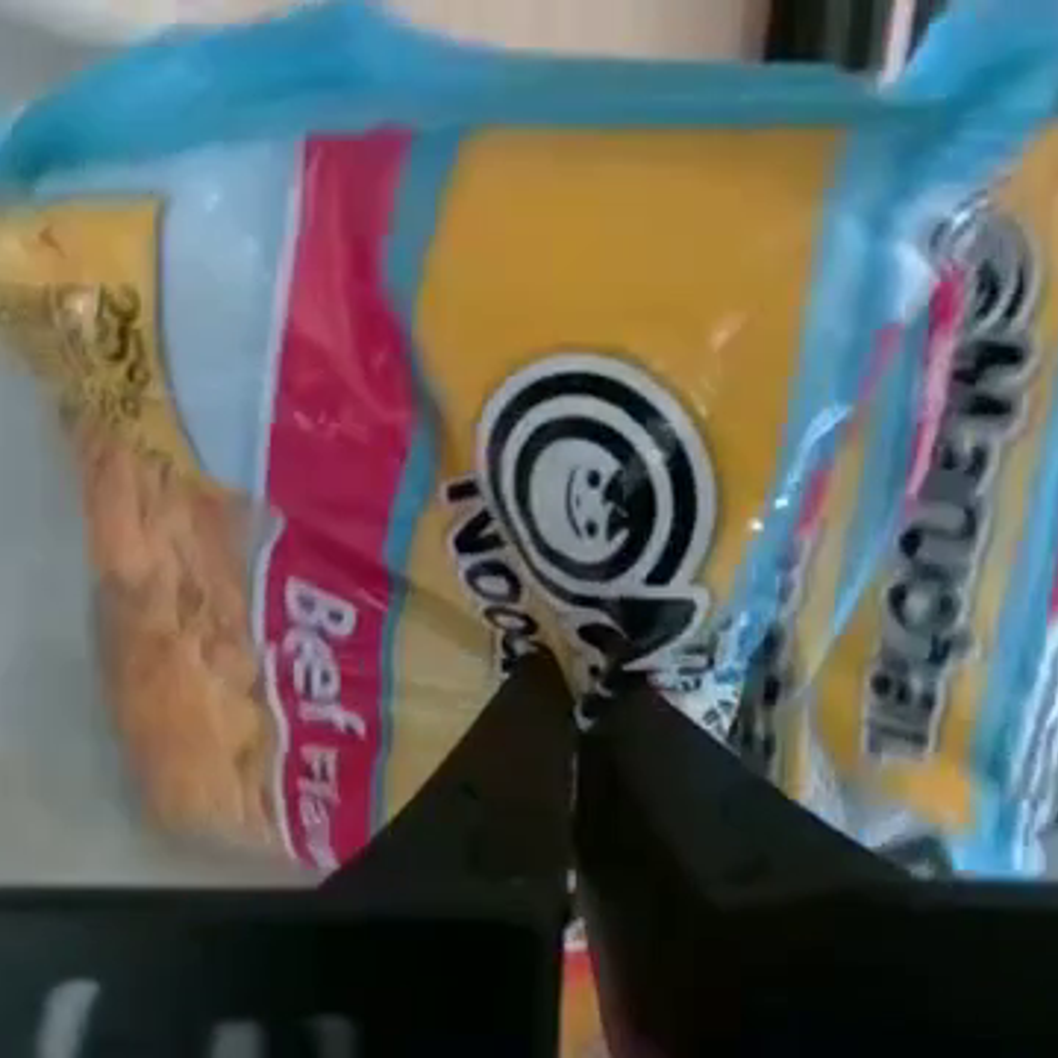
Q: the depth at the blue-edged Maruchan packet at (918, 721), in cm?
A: 16.0 cm
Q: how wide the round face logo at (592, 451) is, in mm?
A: 23 mm
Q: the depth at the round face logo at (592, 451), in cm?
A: 9.4 cm
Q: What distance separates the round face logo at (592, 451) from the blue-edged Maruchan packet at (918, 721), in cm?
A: 10.0 cm
